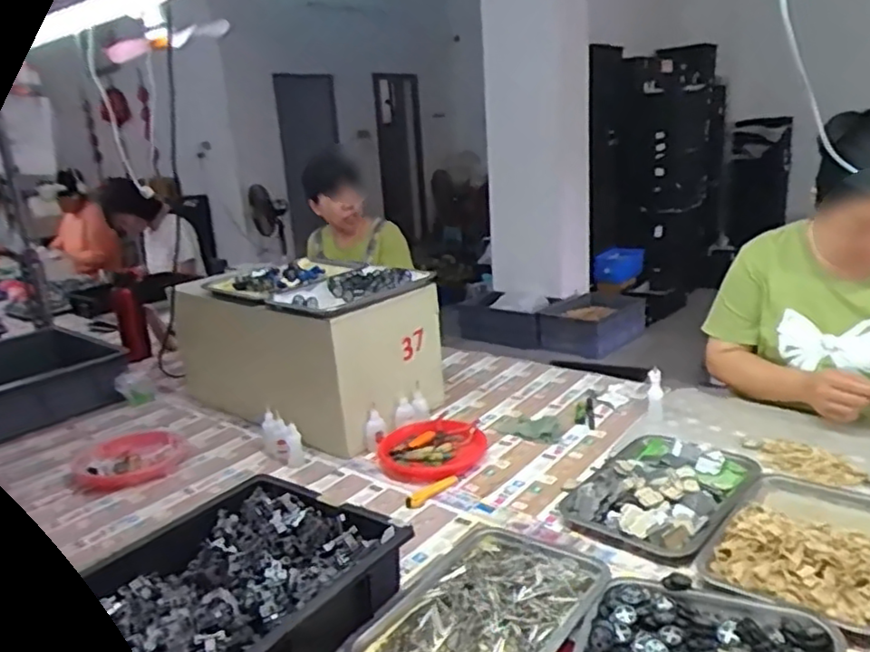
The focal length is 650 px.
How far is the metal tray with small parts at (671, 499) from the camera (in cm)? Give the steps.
Opposite edges: (558, 508), (760, 468)
Physical size ~ 31.5 cm
Size in pixels = sqrt((760 - 558)**2 + (508 - 468)**2) = 206 px
Distance = focal length * physical size / size in pixels = 650 * 31.5 / 206 = 99.4 cm
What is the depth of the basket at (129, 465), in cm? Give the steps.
Opposite edges: (71, 476), (186, 445)
Physical size ~ 23.1 cm
Size in pixels = sqrt((186 - 71)**2 + (476 - 445)**2) = 119 px
Distance = focal length * physical size / size in pixels = 650 * 23.1 / 119 = 126.2 cm
